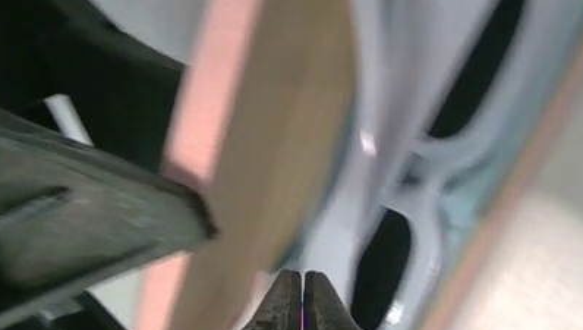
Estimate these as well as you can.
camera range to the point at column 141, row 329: 165 mm
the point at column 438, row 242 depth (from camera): 193 mm
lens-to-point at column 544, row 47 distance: 166 mm
